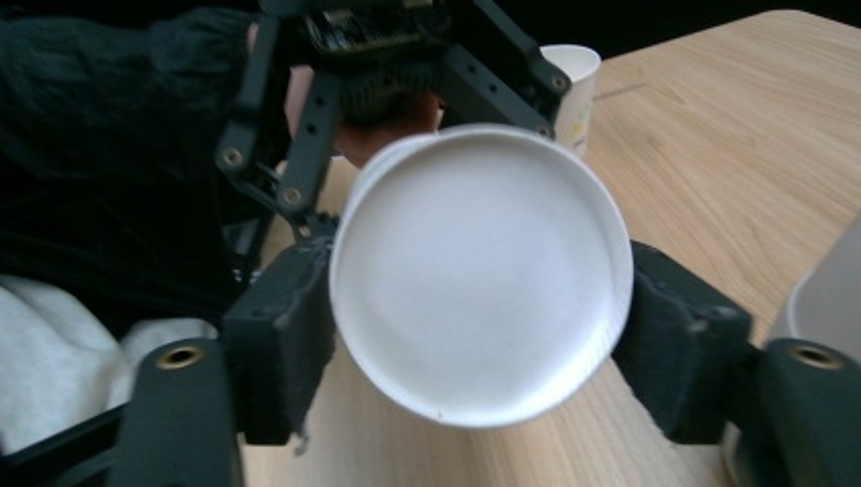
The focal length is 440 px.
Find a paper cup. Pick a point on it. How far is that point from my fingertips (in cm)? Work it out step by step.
Where the fingertips would meet: at (464, 268), depth ≈ 11.2 cm
Paper cup: at (482, 268), depth ≈ 8.1 cm
Ahead = object depth - fingertip depth = 8.1 - 11.2 = -3.1 cm
Right of the fingertips ≈ 0.1 cm
Down from the fingertips ≈ -0.2 cm
Distance = √(ahead² + right² + down²) = √((-3.1)² + 0.1² + (-0.2)²) = 3.1 cm
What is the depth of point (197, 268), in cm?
40.8
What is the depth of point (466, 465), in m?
0.222
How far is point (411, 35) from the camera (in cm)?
14.8
